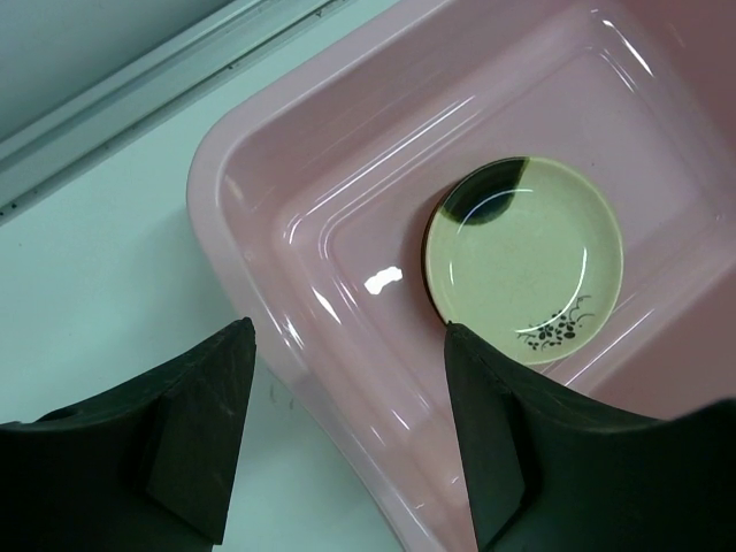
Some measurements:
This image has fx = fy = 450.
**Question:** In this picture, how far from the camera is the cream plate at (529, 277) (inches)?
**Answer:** approx. 13.6 inches

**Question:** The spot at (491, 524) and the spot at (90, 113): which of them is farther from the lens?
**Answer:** the spot at (90, 113)

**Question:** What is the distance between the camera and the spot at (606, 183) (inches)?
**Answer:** approx. 15.1 inches

